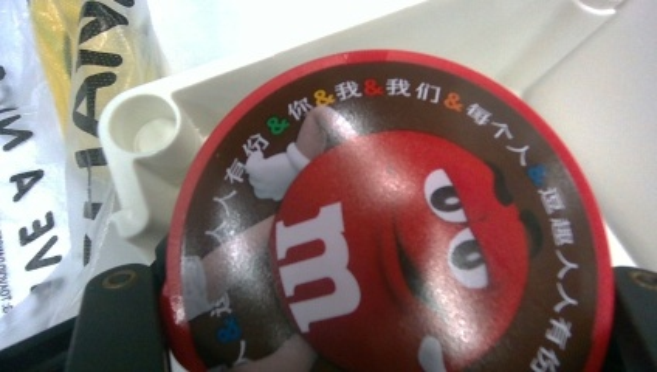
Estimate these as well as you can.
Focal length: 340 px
Judging from the image, how far is the point at (433, 304) from the point at (521, 256) in centimeters? A rough figure will do.
2 cm
how much deeper in the frame is the point at (70, 138) than the point at (237, 182)
[1] 9 cm
[2] 3 cm
[3] 4 cm
[4] 6 cm
4
Find which of the point at (460, 327) and the point at (605, 203) lies farther from the camera.
[1] the point at (460, 327)
[2] the point at (605, 203)
2
Find the depth of the point at (521, 256).
[1] 6 cm
[2] 22 cm
[3] 42 cm
[4] 12 cm
1
Can you estimate how far the point at (605, 203) is from the point at (237, 182)?
[1] 11 cm
[2] 19 cm
[3] 58 cm
[4] 33 cm
2
